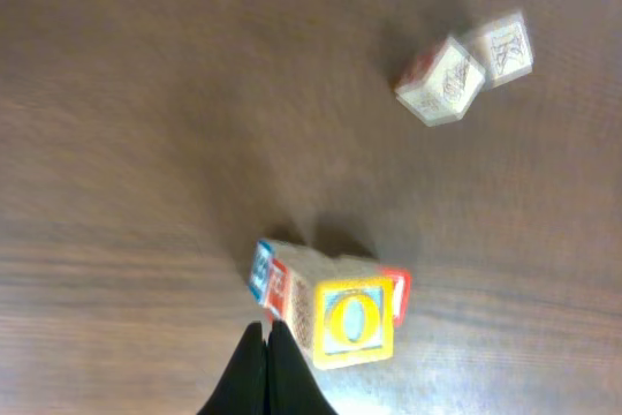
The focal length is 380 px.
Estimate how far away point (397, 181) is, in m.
0.234
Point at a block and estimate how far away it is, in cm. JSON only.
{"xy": [442, 81], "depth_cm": 20.2}
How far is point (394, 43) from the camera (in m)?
0.227
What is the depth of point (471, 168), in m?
0.247
